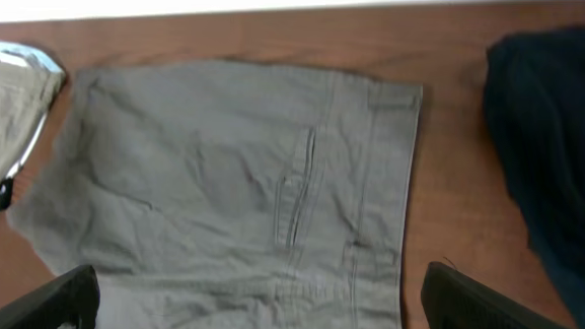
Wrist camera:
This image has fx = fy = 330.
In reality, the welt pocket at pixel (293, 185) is 33 mm wide.
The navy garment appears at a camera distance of 255 mm.
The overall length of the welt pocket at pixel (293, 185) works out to 131 mm.
